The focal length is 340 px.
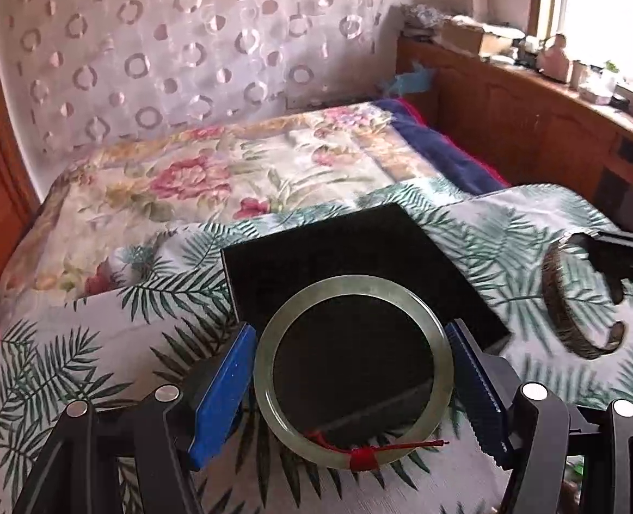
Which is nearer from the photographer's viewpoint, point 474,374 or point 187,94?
point 474,374

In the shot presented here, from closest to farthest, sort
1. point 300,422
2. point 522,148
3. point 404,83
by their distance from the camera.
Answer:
point 300,422 < point 522,148 < point 404,83

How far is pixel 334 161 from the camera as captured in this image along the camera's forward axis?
98.9 centimetres

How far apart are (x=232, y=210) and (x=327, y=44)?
4.785 feet

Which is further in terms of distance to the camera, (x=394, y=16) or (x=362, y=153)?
(x=394, y=16)

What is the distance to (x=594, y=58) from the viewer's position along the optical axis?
1003 mm

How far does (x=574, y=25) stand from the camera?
1065mm

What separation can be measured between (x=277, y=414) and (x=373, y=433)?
76mm

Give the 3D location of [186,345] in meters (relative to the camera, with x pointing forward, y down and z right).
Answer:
(0.222, 0.063, -0.094)

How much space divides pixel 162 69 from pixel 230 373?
76.51 inches

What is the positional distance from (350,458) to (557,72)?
1.72 m

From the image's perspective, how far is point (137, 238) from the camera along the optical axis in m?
0.75

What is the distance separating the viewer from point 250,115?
187.0 cm

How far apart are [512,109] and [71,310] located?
1.62m

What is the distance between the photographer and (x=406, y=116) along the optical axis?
1234mm

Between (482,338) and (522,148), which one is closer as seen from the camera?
(482,338)

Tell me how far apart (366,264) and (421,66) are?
1920 mm

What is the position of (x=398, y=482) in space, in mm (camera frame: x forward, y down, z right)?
(150, 125, 41)

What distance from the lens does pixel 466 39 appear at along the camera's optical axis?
1.31 metres

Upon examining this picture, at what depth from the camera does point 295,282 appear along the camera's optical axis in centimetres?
21.5

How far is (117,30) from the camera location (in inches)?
48.86

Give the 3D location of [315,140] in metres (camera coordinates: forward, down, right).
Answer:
(1.106, -0.399, -0.007)

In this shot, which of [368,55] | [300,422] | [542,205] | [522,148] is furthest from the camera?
[368,55]
